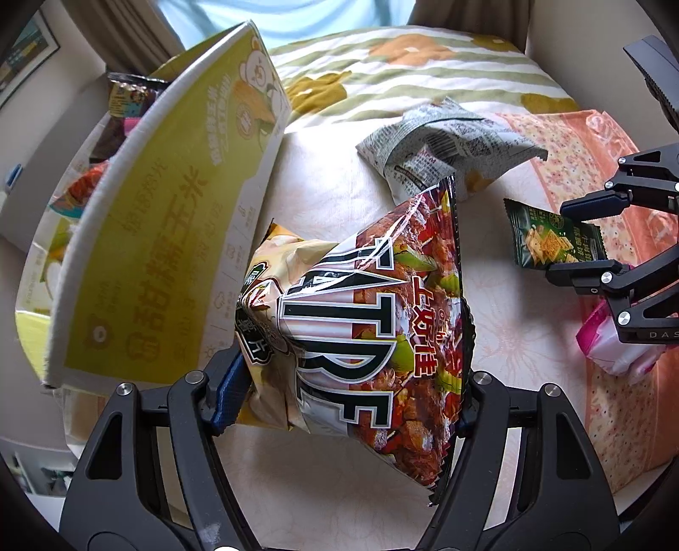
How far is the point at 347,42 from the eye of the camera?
79.5 centimetres

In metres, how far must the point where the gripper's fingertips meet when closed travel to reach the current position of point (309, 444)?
0.09

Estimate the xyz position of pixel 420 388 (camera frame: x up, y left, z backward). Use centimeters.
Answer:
(-3.9, -2.5, -7.1)

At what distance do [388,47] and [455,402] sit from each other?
110.3 cm

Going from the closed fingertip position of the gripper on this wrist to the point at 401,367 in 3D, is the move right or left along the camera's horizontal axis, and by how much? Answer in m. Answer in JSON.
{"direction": "right", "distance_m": 0.019}

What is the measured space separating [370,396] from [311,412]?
0.02m

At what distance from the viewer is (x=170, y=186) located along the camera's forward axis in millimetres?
114

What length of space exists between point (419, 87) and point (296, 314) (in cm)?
78.0

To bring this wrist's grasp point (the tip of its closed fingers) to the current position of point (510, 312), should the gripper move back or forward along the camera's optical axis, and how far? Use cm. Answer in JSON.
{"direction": "forward", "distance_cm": 2.7}

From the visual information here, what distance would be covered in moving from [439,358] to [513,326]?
12.2 centimetres

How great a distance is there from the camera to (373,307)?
0.08 metres

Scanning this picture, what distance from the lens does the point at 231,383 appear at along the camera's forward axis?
0.258 ft

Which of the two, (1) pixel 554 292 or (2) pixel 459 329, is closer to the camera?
(2) pixel 459 329

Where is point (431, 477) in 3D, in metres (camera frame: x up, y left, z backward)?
(-0.072, -0.031, -0.061)

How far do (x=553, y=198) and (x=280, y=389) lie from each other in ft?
0.91

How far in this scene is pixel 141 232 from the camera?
97mm

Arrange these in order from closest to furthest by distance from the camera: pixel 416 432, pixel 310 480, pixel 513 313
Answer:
pixel 416 432 < pixel 310 480 < pixel 513 313

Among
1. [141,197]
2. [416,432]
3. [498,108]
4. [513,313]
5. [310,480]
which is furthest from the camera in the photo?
[498,108]

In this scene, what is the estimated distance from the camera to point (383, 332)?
77 millimetres

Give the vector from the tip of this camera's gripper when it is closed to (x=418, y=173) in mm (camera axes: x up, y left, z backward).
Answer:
(95, -53, -33)

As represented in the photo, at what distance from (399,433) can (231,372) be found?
61 mm

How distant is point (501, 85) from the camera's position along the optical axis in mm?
560

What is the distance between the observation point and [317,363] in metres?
0.08

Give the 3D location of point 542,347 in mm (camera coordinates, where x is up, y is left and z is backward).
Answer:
(-62, -146, -140)

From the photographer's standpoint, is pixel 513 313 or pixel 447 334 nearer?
pixel 447 334

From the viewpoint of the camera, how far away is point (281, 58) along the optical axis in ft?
2.76

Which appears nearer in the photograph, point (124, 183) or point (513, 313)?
point (124, 183)
